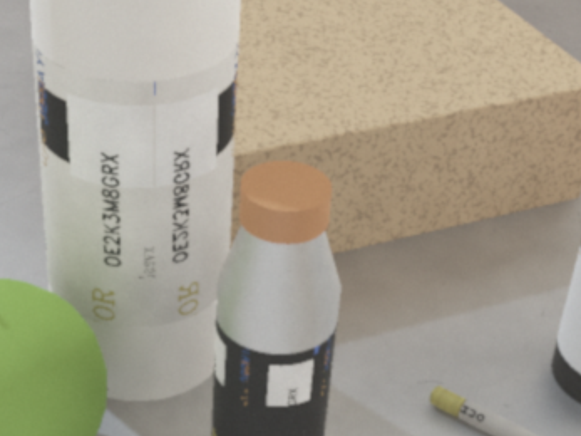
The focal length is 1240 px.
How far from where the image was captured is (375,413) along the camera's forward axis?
517mm

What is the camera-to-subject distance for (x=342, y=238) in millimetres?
603

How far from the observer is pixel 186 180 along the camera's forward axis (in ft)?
1.503

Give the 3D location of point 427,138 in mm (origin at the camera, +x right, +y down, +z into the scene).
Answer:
(64, -37, 590)

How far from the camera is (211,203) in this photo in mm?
475

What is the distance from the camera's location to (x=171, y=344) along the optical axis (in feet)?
1.640

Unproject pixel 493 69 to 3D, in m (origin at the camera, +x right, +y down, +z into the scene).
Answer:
(0.100, -0.073, 0.626)

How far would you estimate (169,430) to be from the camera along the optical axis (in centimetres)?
50.0

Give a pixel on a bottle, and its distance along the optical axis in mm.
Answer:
(275, 341), 419 mm

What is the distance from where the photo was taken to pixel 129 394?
0.511 meters

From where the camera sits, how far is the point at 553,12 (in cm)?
84.6
